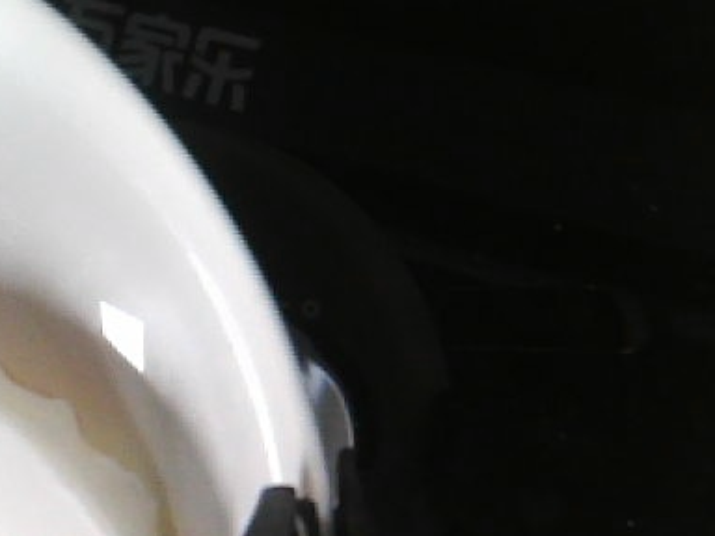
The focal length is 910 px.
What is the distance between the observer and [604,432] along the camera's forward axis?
168 mm

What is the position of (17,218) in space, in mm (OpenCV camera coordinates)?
(-49, -7, 131)

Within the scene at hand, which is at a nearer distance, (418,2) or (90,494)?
(90,494)

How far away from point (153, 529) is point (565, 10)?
11.6 cm

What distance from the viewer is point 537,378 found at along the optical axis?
17.1 cm

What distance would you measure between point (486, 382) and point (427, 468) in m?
0.020

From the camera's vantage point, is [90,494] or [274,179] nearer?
[90,494]

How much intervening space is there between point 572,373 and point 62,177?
97 mm

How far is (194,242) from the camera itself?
0.117m

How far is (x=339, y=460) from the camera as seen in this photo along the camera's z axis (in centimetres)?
10.3

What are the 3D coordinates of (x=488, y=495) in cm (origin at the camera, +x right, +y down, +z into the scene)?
(2.4, 4.2, 17.0)

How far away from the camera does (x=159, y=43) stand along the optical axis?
0.189m

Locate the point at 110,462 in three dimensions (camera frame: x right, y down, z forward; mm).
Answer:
(-36, 28, 131)

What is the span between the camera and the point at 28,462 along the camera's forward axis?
0.131 metres

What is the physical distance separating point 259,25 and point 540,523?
11.0cm

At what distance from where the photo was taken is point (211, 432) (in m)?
0.122

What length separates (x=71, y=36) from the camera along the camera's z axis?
119 millimetres

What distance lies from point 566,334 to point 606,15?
0.058 meters

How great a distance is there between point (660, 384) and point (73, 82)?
0.112 m

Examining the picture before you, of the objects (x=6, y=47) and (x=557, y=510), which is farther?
(x=557, y=510)

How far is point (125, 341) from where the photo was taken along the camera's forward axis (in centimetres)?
12.8
